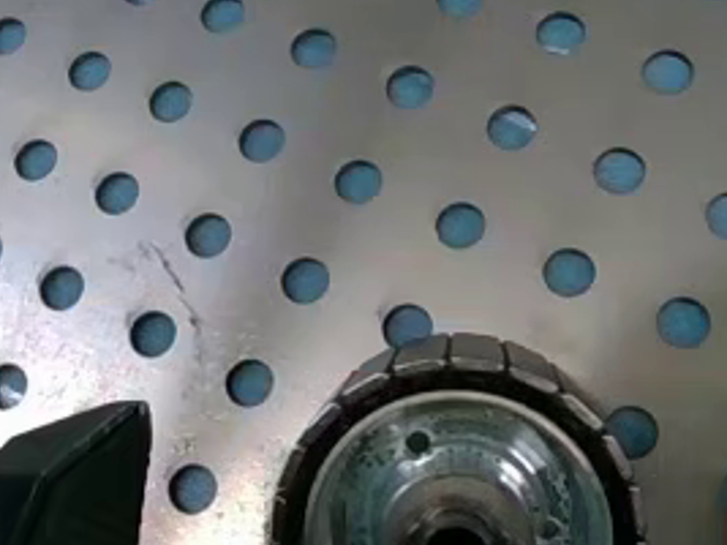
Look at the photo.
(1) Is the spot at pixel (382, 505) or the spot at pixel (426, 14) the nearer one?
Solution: spot at pixel (382, 505)
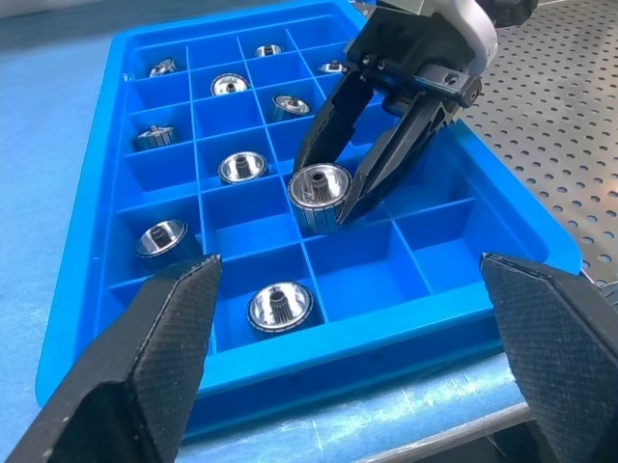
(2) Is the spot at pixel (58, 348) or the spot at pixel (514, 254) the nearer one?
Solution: spot at pixel (58, 348)
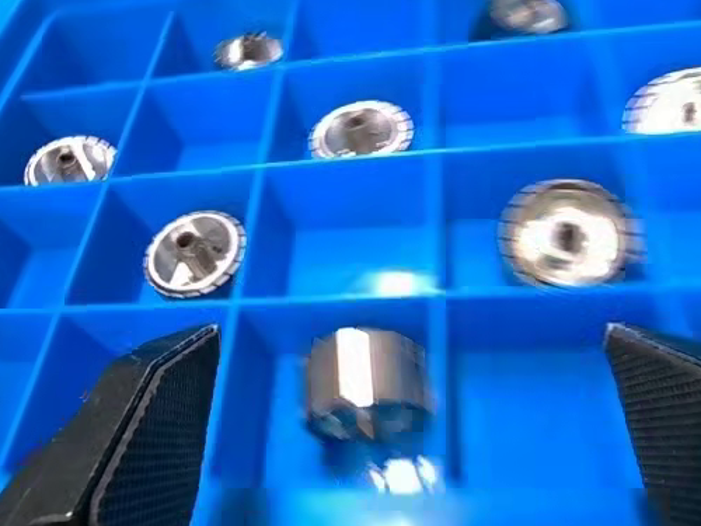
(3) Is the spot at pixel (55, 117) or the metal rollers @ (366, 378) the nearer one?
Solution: metal rollers @ (366, 378)
